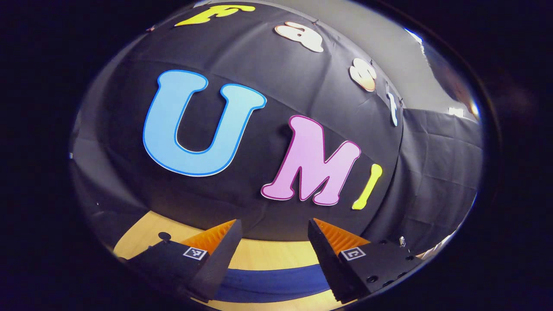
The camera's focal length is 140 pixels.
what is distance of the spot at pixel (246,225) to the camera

45.6cm

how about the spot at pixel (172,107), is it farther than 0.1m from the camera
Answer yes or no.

yes

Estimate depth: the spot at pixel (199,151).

32.6cm

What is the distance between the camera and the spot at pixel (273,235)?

50.2cm

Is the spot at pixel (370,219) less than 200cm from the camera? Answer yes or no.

yes

